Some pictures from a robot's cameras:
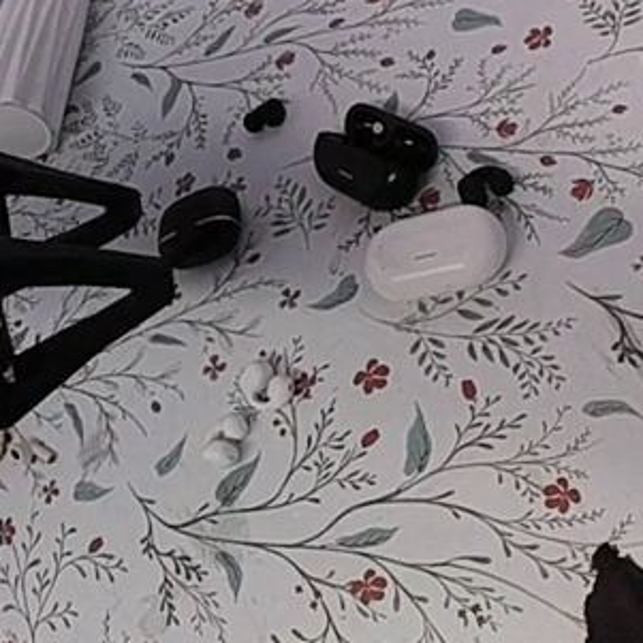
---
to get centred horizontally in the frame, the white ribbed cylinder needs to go right.
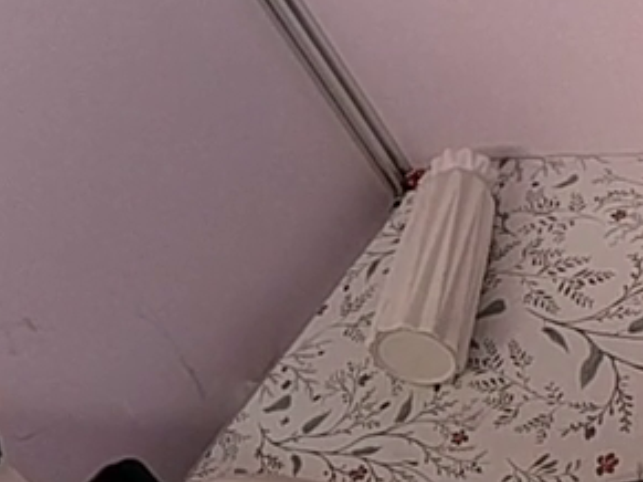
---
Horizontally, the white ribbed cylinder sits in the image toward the right.
